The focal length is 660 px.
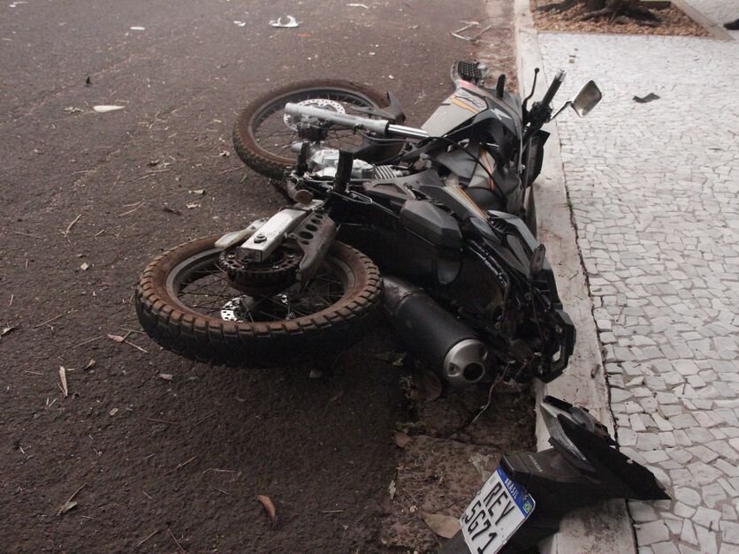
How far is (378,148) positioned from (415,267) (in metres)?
0.86

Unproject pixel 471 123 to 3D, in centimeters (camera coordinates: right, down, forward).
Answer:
(55, -82, 350)

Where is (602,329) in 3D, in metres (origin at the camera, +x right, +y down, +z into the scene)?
(1.16, 0.26, 3.24)

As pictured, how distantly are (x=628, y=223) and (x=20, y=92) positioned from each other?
5.14m

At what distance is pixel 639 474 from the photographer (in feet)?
7.34

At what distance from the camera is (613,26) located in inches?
336

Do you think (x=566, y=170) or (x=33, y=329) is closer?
(x=33, y=329)

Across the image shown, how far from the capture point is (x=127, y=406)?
283cm

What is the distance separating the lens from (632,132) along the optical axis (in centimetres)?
540

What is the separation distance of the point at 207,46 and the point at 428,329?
5.63 m

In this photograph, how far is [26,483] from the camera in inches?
97.3

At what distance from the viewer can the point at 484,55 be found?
7.83 meters

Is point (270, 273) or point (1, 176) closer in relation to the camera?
point (270, 273)

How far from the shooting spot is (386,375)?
313 centimetres

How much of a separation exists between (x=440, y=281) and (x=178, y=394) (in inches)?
50.0

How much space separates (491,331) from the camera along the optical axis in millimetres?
2877

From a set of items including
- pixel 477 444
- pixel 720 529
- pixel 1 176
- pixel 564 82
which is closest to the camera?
pixel 720 529

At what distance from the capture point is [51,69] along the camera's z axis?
6322 millimetres

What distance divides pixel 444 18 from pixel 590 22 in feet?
6.42

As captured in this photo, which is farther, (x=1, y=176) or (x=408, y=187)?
(x=1, y=176)

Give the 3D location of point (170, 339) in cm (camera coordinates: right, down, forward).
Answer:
(-74, 23, 247)

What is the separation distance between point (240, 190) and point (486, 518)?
3.04m

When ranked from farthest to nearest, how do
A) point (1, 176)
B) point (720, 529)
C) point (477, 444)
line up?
point (1, 176), point (477, 444), point (720, 529)
